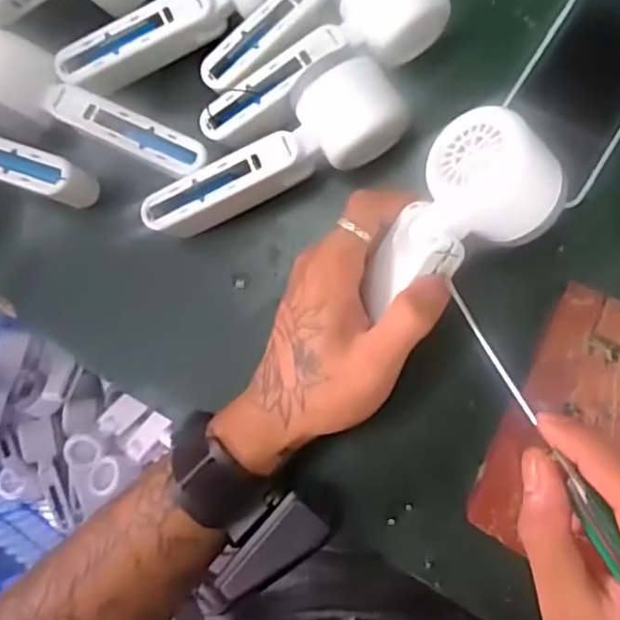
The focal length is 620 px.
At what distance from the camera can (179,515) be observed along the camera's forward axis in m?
0.346

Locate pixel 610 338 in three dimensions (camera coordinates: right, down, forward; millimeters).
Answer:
(166, 15, 321)

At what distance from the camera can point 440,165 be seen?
11.70 inches

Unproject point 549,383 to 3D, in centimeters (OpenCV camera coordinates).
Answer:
(13.2, 3.9, 32.7)

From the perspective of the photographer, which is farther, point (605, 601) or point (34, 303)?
point (34, 303)

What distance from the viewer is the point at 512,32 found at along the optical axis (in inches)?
14.81

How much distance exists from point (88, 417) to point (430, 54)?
2.545ft

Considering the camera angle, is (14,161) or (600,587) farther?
(14,161)

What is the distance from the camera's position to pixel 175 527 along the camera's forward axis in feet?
1.136

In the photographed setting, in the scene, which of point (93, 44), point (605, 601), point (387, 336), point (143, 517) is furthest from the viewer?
point (93, 44)

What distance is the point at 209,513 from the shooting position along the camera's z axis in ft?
1.145

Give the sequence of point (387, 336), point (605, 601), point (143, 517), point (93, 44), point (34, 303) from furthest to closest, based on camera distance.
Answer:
1. point (34, 303)
2. point (93, 44)
3. point (143, 517)
4. point (387, 336)
5. point (605, 601)

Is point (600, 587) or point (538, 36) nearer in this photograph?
point (600, 587)

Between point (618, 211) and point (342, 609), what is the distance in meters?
0.366

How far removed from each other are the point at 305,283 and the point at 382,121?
0.110m

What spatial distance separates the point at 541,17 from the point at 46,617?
1.437 ft

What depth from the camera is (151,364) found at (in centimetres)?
42.3

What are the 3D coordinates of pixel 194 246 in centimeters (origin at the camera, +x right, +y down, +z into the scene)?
(-7.1, -4.5, 42.1)

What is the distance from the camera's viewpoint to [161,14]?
0.375 m

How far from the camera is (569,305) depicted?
0.326 meters

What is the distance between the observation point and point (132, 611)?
35.7 centimetres

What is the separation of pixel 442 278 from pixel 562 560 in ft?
0.449

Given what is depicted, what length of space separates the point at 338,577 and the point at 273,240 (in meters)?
0.285
